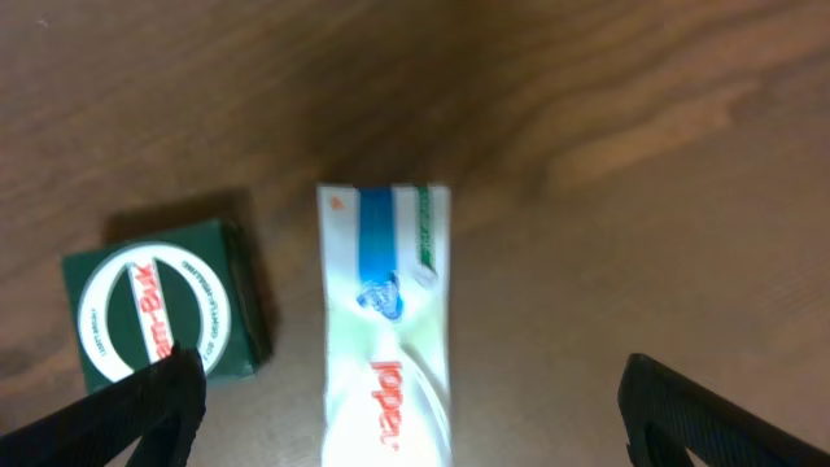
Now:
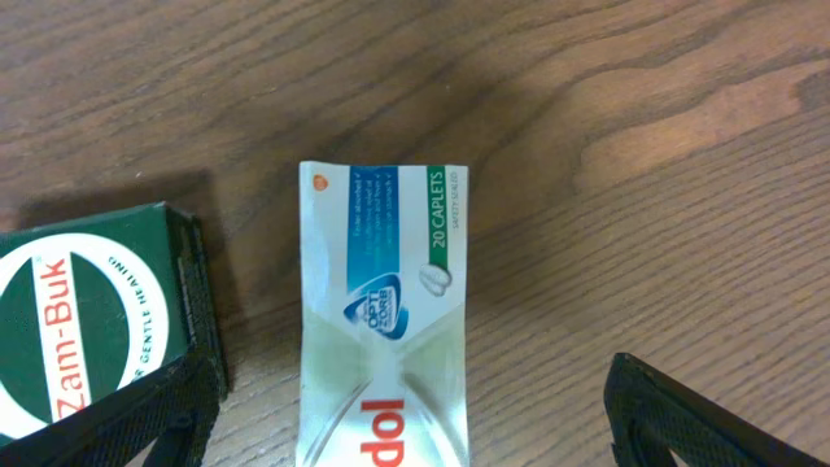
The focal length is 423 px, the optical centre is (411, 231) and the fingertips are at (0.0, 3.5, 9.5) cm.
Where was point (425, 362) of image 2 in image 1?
[417, 335]
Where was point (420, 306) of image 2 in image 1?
[413, 295]
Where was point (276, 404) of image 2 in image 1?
[307, 365]
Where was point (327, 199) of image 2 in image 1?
[342, 216]
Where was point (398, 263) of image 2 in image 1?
[396, 264]
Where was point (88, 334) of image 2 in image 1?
[173, 317]
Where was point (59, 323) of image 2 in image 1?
[151, 310]
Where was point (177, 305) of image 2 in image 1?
[233, 297]
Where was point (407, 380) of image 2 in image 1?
[404, 349]
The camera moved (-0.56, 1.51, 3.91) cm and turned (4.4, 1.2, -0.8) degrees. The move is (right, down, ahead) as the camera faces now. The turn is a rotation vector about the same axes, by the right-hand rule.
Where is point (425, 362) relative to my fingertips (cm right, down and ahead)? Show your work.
Same point in image 1: (417, 335)
Lens distortion: small
Without the rotation = (417, 335) rotated by (-4.4, -1.2, 0.8) degrees = (406, 370)
Disparity in x = 406 − 425 = -19 px
Pixels from centre = 406 − 411 = -5 px
Depth = (focal length × move right − pixels from centre × move ahead) / disparity = (423 × (-0.56) − (-5) × 3.91) / (-19) = (-236.88 − (-19.55)) / (-19) = -217.33 / (-19) = 11.4 cm
Right of the camera = (x − centre x) × depth / focal length = (425 − 411) × 11.4 / 423 = 0.4 cm
Down from the camera = (y − centre y) × depth / focal length = (362 − 231) × 11.4 / 423 = 3.5 cm
Offset = (right, down, depth) − fingertips = (0.4, 3.5, 11.4) − (0.0, 3.5, 9.5) = (0.4, 0.0, 1.9) cm
Is that point where the fingertips would close? no
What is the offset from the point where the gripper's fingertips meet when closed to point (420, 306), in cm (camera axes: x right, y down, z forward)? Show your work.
Same point in image 1: (413, 295)
Lens distortion: small
Without the rotation = (413, 295) rotated by (-4.4, -1.2, 0.8) degrees = (403, 329)
Disparity in y = 329 − 306 = 23 px
Pixels from centre = 329 − 231 = 98 px
Depth = (focal length × move down − pixels from centre × move ahead) / disparity = (423 × 1.51 − 98 × 3.91) / 23 = (638.73 − 383.18) / 23 = 255.55 / 23 = 11.1 cm
Right of the camera = (x − centre x) × depth / focal length = (420 − 411) × 11.1 / 423 = 0.2 cm
Down from the camera = (y − centre y) × depth / focal length = (306 − 231) × 11.1 / 423 = 2.0 cm
Offset = (right, down, depth) − fingertips = (0.2, 2.0, 11.1) − (0.0, 3.5, 9.5) = (0.2, -1.5, 1.6) cm
Is that point where the fingertips would close? no
